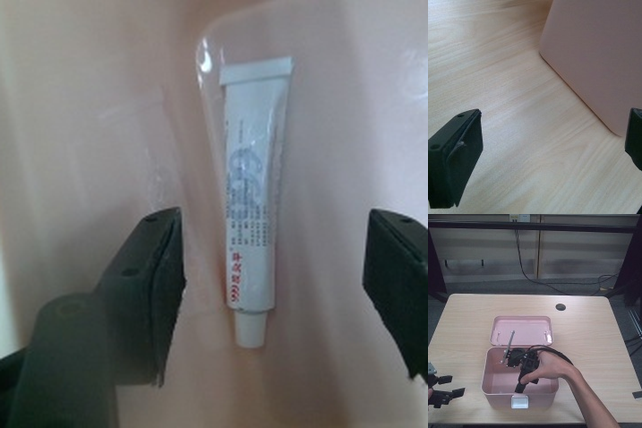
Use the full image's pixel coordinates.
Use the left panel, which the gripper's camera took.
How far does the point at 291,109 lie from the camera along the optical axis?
0.174 metres

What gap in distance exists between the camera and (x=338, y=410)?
0.181m

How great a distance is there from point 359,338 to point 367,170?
7.8 centimetres

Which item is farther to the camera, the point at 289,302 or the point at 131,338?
the point at 289,302

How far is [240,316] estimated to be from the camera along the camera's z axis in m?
0.174

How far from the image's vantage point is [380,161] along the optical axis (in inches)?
6.54

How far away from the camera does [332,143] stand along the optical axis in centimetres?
17.1

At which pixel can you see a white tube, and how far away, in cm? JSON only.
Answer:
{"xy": [252, 221], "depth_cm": 17.0}

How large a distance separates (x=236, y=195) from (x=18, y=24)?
10.5cm

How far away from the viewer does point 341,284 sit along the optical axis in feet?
0.577

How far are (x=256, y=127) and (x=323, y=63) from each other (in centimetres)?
4.1

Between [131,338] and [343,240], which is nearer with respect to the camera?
[131,338]

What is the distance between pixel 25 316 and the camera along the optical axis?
0.251 ft

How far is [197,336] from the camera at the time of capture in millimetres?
179

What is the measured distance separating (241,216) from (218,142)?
3.9 centimetres

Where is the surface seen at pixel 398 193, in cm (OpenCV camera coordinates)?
(8.1, -0.9, 16.5)

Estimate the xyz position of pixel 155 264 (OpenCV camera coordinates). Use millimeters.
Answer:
(-11, 10, 77)

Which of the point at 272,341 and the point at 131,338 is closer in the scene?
the point at 131,338
